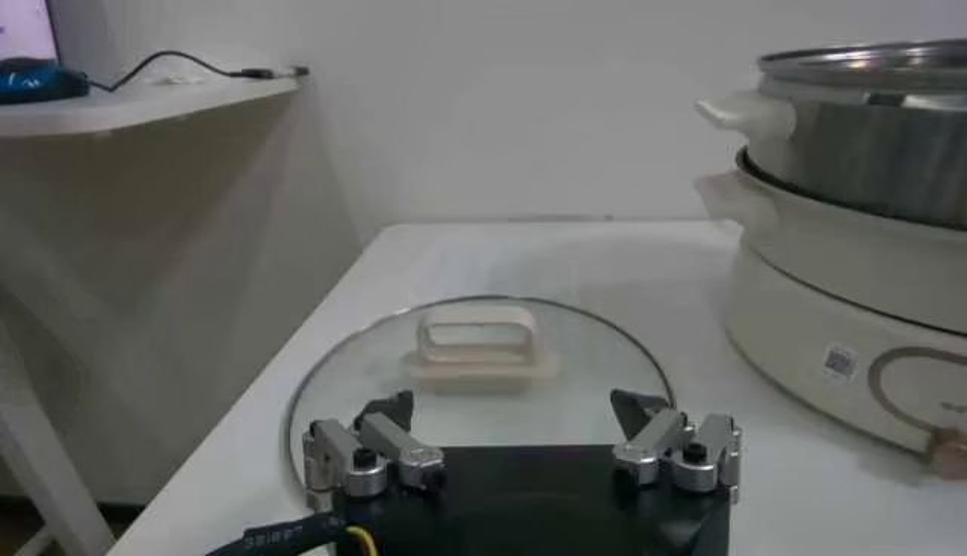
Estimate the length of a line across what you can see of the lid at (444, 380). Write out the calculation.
Actual size ≈ 28.9 cm
Edge pixels: (293, 396), (653, 358)
Size in the image = √((653 − 293)² + (396 − 358)²) = 362 px
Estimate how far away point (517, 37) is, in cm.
61.3
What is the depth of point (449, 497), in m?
0.15
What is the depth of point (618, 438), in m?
0.33
